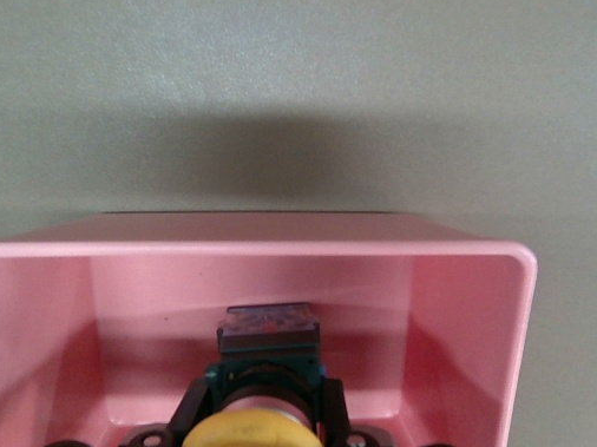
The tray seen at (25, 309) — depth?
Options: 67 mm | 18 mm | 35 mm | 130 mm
130 mm

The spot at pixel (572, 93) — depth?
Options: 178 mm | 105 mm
178 mm

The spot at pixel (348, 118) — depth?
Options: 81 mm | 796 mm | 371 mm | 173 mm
173 mm

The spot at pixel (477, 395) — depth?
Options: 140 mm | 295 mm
140 mm

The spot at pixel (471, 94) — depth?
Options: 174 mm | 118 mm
174 mm

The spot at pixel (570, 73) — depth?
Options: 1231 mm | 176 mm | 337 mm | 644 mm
176 mm

